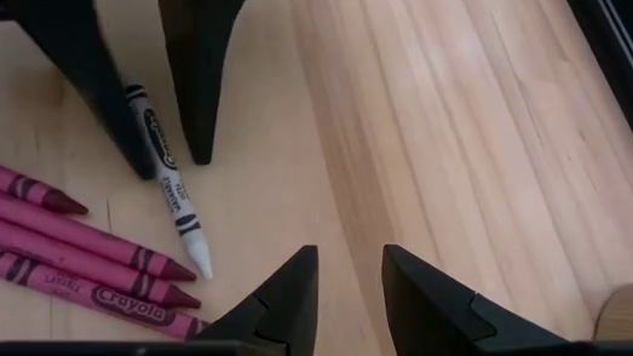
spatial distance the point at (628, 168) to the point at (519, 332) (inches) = 12.1
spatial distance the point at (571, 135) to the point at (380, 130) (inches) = 6.3
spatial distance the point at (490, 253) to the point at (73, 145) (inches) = 8.1
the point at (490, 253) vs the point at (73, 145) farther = point at (490, 253)
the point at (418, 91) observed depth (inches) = 9.3
